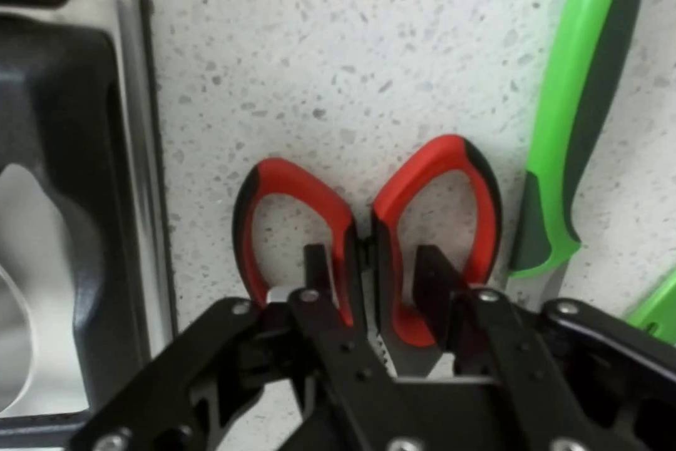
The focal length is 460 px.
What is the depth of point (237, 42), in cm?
13.8
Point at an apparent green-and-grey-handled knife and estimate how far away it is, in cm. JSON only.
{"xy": [554, 156], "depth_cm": 14.3}
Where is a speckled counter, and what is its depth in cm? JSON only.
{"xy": [283, 74], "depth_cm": 14.3}
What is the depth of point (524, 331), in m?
0.104
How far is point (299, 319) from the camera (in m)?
0.116
